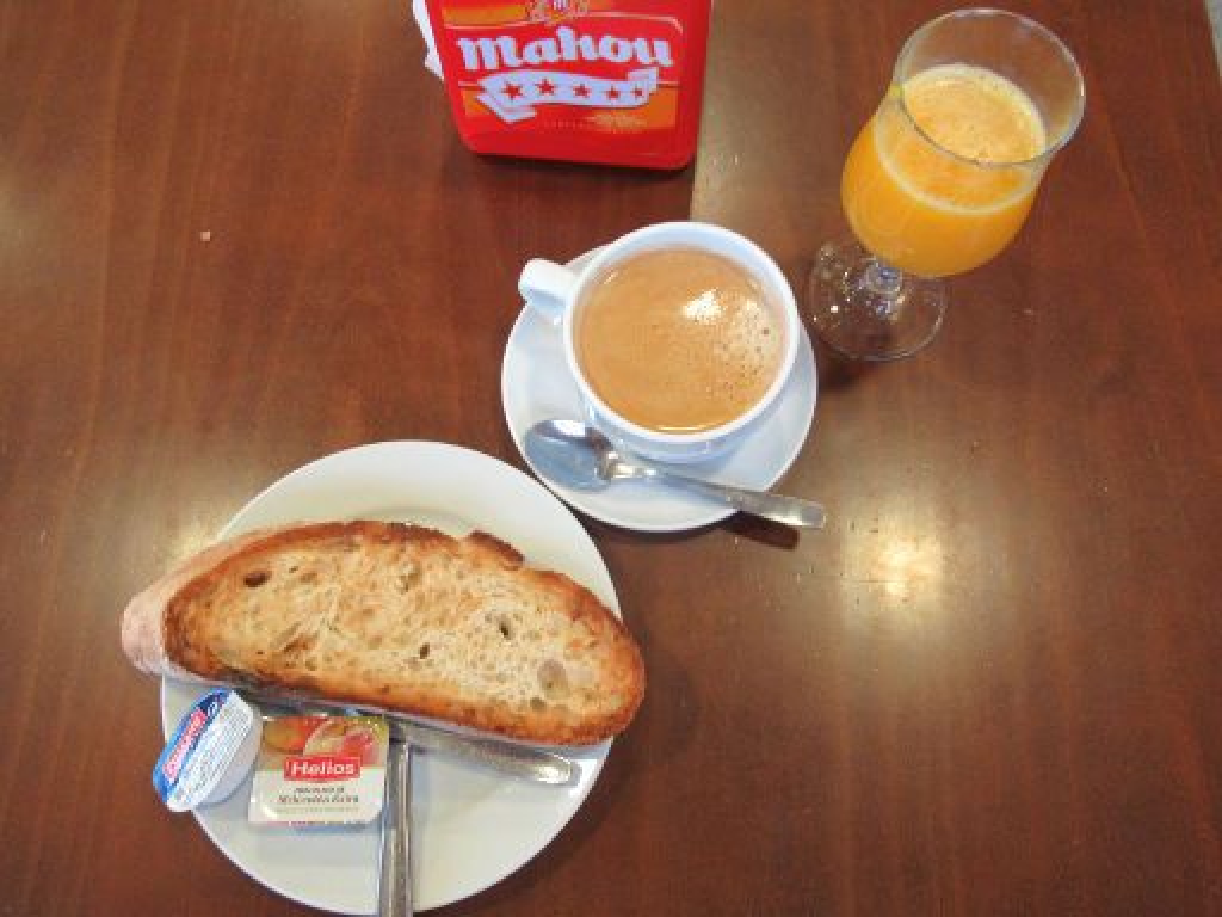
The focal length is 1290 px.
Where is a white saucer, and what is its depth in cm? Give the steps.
Location: (445, 786)
Edge pixels: (373, 911), (449, 447)
Apparent size = sqrt((449 - 373)**2 + (911 - 447)**2) = 470 px
Actual size ~ 18.3 cm
Distance from the camera = focal length * actual size / apparent size = 1290 * 18.3 / 470 = 50.2 cm
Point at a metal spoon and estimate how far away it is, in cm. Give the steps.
Location: (612, 464)
Edge pixels: (526, 440), (824, 519)
Apparent size = sqrt((824 - 526)**2 + (519 - 440)**2) = 308 px
Actual size ~ 12.8 cm
Distance from the camera = focal length * actual size / apparent size = 1290 * 12.8 / 308 = 53.6 cm
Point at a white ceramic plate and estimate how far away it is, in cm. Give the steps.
Location: (643, 500)
Edge pixels: (502, 392), (788, 469)
Apparent size = sqrt((788 - 502)**2 + (469 - 392)**2) = 296 px
Actual size ~ 12.4 cm
Distance from the camera = focal length * actual size / apparent size = 1290 * 12.4 / 296 = 54.0 cm
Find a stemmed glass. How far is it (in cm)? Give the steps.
Location: (941, 175)
Edge pixels: (841, 352), (1029, 20)
Apparent size = sqrt((1029 - 841)**2 + (352 - 20)**2) = 382 px
Actual size ~ 15.0 cm
Distance from the camera = focal length * actual size / apparent size = 1290 * 15.0 / 382 = 50.7 cm
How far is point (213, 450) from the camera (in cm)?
57.0
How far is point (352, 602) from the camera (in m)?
0.516
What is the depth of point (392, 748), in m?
0.504
